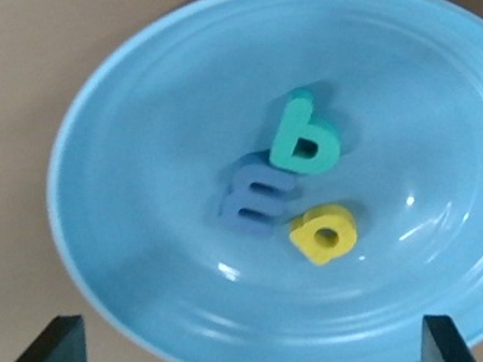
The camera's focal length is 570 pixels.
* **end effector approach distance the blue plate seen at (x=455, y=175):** 2.6 inches
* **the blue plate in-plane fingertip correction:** 3.0 inches right and 1.2 inches up
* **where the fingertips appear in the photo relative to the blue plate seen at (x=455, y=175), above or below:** below
